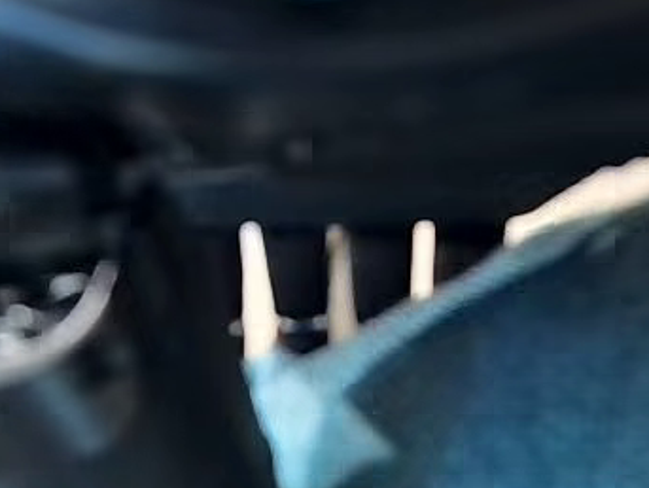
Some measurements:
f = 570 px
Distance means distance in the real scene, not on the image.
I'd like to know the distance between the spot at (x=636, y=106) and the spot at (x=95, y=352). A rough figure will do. 6 cm
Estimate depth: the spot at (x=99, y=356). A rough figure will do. 5 cm
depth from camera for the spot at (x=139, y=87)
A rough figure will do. 5 cm
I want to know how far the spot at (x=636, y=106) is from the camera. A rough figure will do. 6 cm
